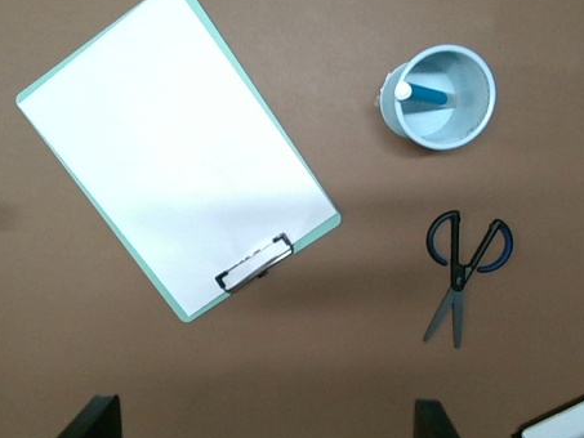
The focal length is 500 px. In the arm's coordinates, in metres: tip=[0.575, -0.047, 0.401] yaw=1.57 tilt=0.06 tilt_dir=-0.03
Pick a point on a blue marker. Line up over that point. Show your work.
Blue marker: pixel (427, 92)
Going straight down, the gripper lands at: (292, 221)
Error right in the picture ~ 0.130 m
Error up in the picture ~ 0.132 m
Picture right, in the arm's axes = (cos(yaw), sin(yaw)) = (cos(1.57), sin(1.57)) = (0.001, 1.000)
Picture up, in the arm's axes = (-sin(yaw), cos(yaw)) = (-1.000, 0.001)
Move = error right * picture right + error up * picture up = 0.130 * (0.001, 1.000) + 0.132 * (-1.000, 0.001) = (-0.132, 0.130) m
Target = tip + move = (0.575, -0.047) + (-0.132, 0.130) = (0.443, 0.083) m
Length of the move = sqrt((-0.132)**2 + 0.130**2) = 0.185 m
Lined up to begin with (within 0.02 m)? 0.185 >= 0.02, so no
